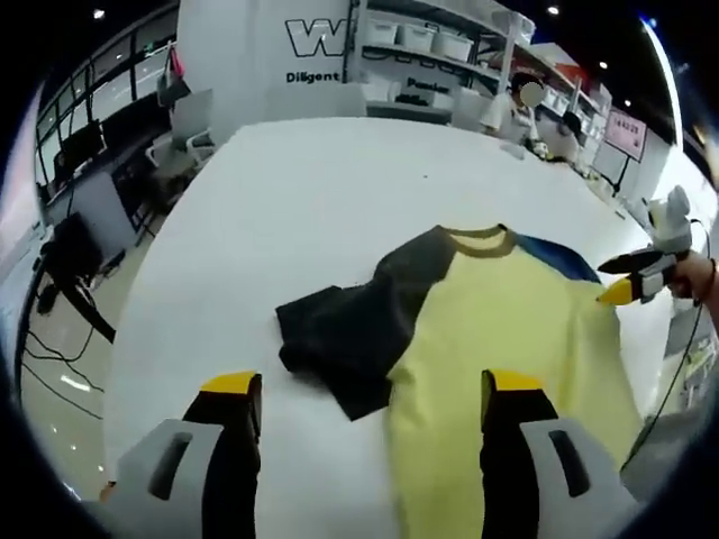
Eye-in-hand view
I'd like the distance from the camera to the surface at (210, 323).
approx. 188 mm
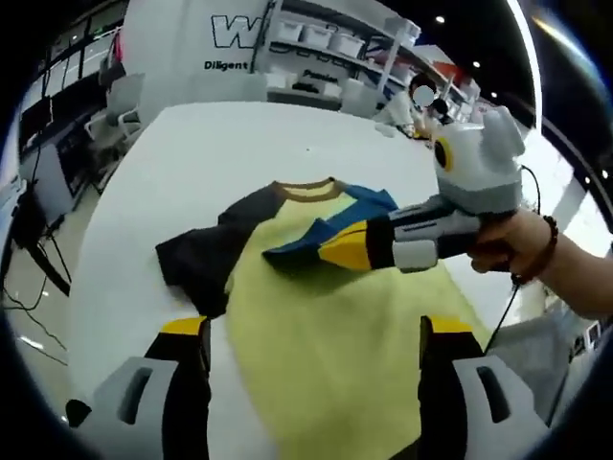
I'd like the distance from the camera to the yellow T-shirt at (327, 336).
approx. 189 mm
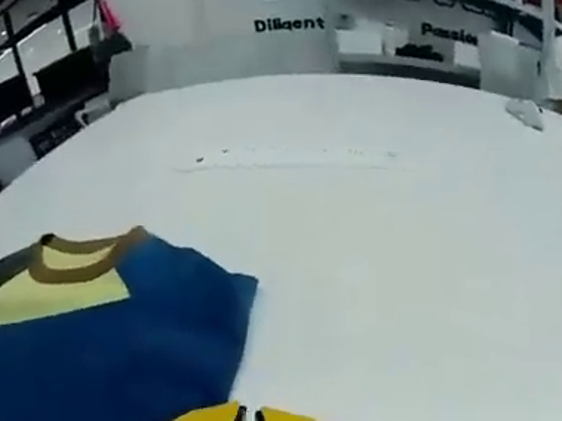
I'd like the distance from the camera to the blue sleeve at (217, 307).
approx. 173 mm
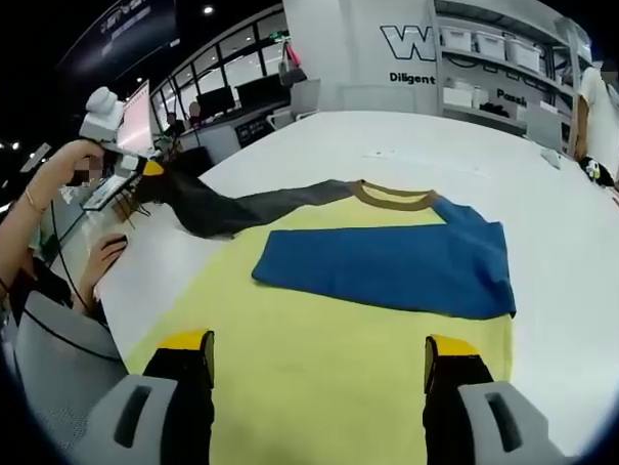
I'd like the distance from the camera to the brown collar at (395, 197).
approx. 307 mm
